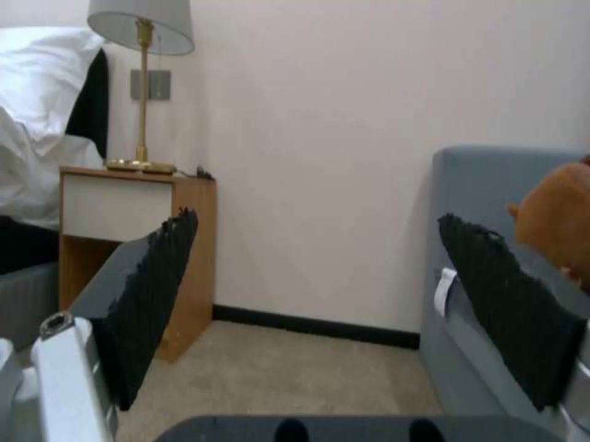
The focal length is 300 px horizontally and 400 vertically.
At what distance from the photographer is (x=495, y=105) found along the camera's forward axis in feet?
3.561

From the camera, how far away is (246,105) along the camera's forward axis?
3.991ft

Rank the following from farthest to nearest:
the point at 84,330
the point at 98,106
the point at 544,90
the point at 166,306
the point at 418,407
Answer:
the point at 98,106 > the point at 544,90 > the point at 418,407 > the point at 166,306 > the point at 84,330

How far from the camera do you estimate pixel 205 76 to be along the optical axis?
1.236 meters

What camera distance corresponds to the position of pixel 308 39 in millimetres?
1173

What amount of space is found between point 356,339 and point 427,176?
0.545 m

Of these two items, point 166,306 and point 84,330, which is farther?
point 166,306

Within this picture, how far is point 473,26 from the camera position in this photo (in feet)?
3.568

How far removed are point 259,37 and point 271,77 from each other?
0.130 metres

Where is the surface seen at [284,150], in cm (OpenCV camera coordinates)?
(-4.9, -21.6, 120.1)

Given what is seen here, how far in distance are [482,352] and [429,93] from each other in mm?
785

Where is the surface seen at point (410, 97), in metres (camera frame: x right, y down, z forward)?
(0.429, -0.351, 1.126)

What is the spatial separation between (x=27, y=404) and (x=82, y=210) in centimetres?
107.4

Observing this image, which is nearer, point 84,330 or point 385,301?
point 84,330

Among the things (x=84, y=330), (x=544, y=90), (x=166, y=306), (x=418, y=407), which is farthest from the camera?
(x=544, y=90)

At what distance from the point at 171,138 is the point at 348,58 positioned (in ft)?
2.500

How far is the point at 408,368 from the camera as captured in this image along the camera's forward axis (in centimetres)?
102.7

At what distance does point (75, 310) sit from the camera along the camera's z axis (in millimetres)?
76

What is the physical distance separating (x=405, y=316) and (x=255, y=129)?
81.1 cm

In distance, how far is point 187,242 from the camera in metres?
0.121

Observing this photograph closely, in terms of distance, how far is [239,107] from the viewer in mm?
1221

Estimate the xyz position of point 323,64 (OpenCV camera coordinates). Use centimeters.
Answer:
(10.5, -46.3, 116.8)
